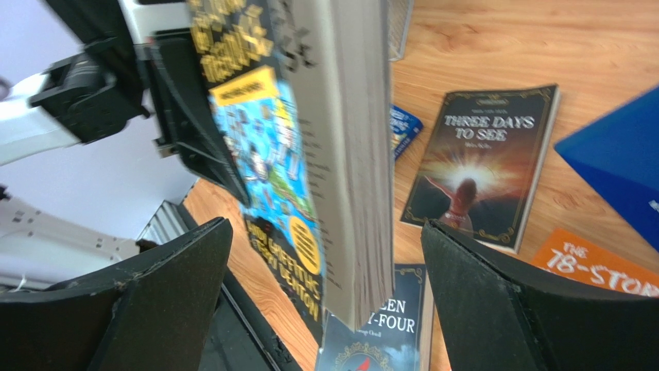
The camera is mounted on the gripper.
<question>Sharing only one half of the picture, right or left, which half would mostly show the orange book at pixel (573, 258)?
A: right
B: left</question>
<answer>A: right</answer>
<question>If a banner gradually covered the image from the bottom up, which of the dark book at pixel (474, 186) or the orange book at pixel (573, 258) would be hidden first?
A: the orange book
B: the dark book</question>
<answer>A: the orange book</answer>
<question>Scanning the photo from the right edge inward, does the orange book at pixel (573, 258) show up later than the dark book at pixel (474, 186)?
A: yes
B: no</question>
<answer>B: no</answer>
